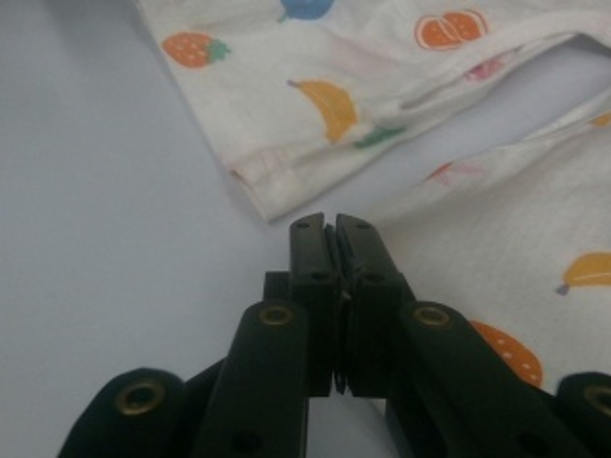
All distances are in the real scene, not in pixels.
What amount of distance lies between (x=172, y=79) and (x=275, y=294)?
0.139m

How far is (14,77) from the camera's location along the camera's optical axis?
0.191 metres

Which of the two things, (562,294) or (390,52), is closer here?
(562,294)

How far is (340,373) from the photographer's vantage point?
0.085 meters

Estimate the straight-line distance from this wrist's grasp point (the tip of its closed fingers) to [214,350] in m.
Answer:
0.049

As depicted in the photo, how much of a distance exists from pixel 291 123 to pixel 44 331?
118 millimetres

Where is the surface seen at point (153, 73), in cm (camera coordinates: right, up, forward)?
(-7.0, 7.2, 18.8)

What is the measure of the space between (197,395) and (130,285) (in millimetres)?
92

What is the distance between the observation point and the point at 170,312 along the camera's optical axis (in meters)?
0.136

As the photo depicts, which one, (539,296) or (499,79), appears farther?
(499,79)

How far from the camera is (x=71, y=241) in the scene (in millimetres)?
149

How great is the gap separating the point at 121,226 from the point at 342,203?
0.271 feet

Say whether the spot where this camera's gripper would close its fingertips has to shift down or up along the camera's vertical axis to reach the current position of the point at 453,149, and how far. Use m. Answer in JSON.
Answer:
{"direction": "up", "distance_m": 0.037}

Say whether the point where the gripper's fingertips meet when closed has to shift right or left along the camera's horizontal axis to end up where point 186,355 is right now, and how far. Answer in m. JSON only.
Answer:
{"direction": "left", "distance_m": 0.042}

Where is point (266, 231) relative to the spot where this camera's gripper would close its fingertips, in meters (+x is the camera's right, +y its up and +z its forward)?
(-0.018, 0.005, 0.036)

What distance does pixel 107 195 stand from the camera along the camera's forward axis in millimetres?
158

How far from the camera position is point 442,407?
5.6cm

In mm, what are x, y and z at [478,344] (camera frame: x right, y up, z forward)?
(27, -18, 65)

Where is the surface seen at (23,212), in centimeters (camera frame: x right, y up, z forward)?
(-10.9, 0.6, 15.6)

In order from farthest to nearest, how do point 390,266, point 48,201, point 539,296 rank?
point 48,201 > point 539,296 > point 390,266

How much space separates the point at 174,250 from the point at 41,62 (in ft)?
0.429

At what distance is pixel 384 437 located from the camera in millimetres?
117

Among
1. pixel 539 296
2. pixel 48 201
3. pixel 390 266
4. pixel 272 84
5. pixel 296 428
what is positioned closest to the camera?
pixel 296 428

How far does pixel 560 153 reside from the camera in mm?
161

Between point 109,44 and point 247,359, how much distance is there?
0.197 m

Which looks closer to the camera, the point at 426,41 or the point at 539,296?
the point at 539,296

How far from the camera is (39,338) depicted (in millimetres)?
133
